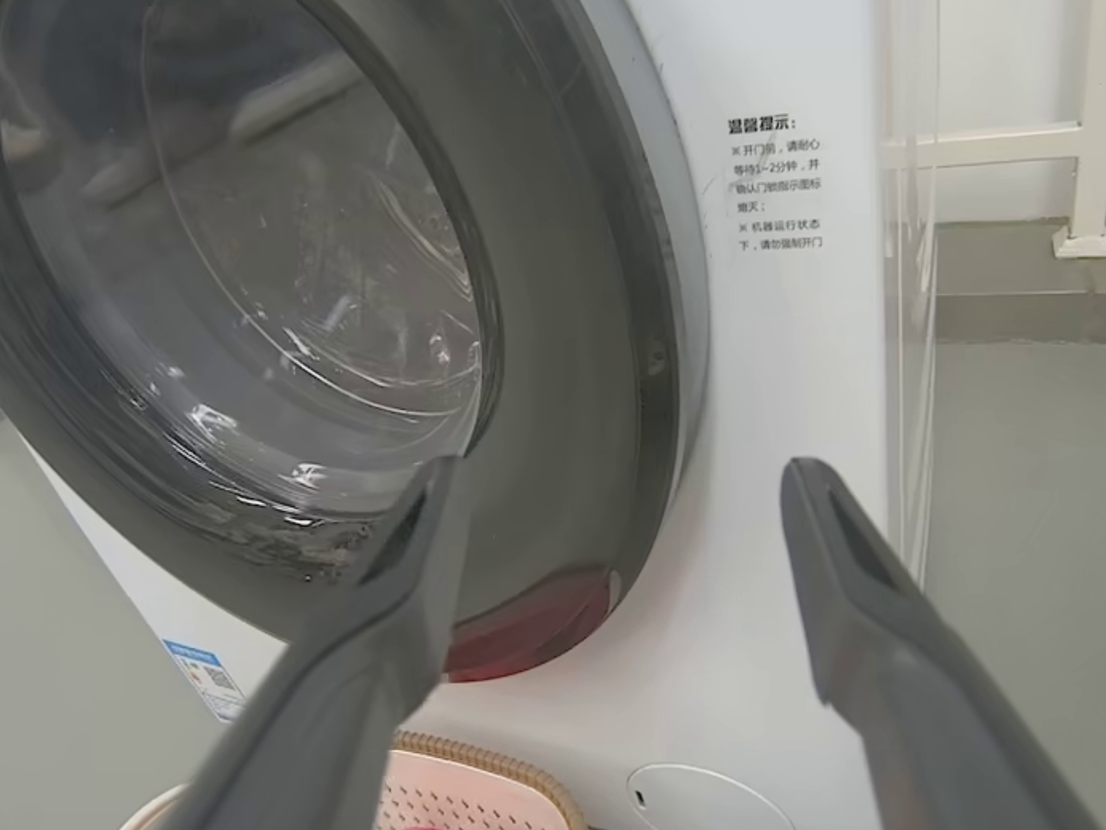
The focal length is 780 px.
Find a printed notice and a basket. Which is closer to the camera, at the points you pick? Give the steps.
Printed notice: at (774, 152), depth: about 24.5 cm
Basket: at (463, 790), depth: about 46.3 cm
Compare the depths: 24.5 < 46.3
Closer to the camera: printed notice
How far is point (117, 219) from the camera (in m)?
0.428
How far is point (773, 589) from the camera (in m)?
0.338
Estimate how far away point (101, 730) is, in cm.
70.6
